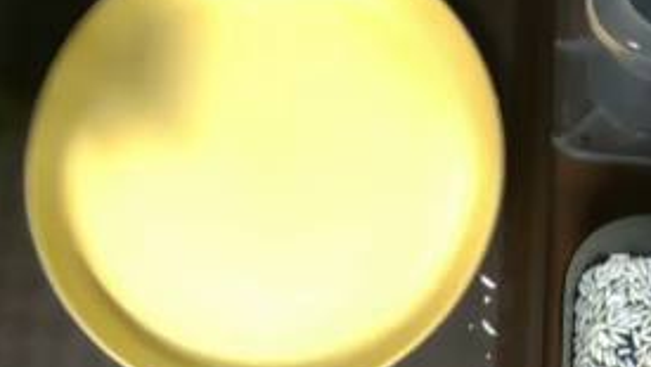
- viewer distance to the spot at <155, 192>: 32 centimetres
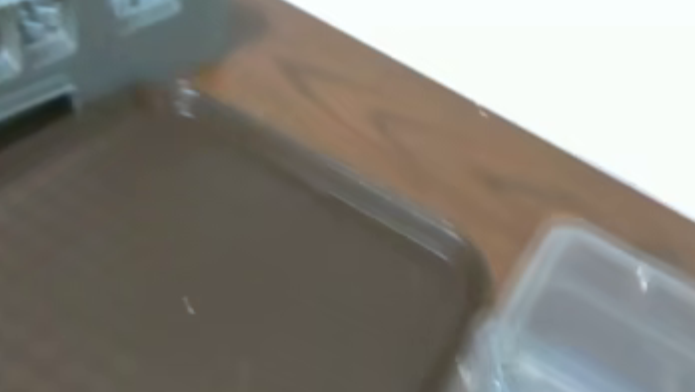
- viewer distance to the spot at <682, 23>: 50 centimetres
